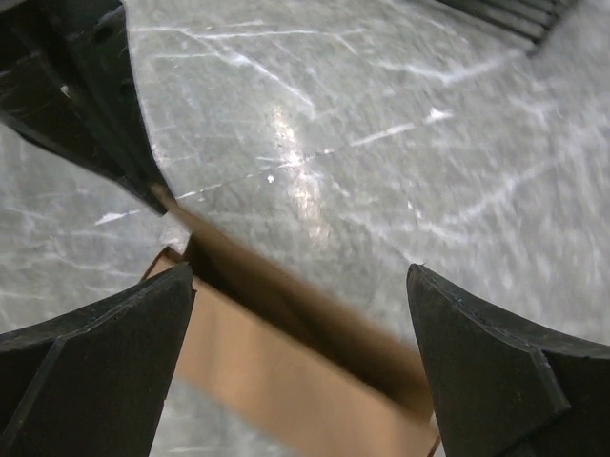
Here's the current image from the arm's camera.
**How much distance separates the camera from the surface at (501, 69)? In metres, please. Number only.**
0.350

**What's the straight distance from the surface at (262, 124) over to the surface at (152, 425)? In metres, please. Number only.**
0.270

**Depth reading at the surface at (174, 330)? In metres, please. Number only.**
0.128

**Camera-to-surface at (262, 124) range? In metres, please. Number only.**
0.335

